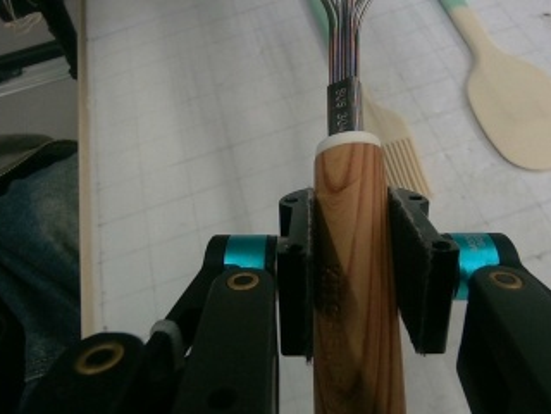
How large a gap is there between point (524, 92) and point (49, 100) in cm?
138.1

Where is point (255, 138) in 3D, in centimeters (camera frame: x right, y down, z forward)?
(-1.0, -3.5, 19.2)

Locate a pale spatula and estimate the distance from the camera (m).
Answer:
(520, 107), 0.166 m

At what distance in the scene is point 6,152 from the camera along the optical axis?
0.344 meters

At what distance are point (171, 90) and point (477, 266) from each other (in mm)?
196

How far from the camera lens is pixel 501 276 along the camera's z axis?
2.46 inches

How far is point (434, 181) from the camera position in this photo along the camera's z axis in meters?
0.161

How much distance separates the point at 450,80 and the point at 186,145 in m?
0.140

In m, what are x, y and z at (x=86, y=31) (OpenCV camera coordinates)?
(-0.124, -0.116, 0.260)

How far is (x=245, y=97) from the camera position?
206 mm

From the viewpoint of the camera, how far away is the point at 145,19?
0.832 ft

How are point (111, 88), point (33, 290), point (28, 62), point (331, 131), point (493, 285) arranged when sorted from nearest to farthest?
point (493, 285), point (331, 131), point (111, 88), point (33, 290), point (28, 62)

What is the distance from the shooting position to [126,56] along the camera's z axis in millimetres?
241

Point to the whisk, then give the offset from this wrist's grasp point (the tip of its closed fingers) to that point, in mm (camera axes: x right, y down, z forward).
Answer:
(346, 259), offset (-5, 5, -34)

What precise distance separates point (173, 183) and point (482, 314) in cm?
15.9

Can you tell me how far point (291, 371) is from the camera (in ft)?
0.461

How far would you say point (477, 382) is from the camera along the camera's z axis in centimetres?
6.3

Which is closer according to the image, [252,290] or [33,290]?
[252,290]

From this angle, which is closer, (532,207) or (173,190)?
(532,207)
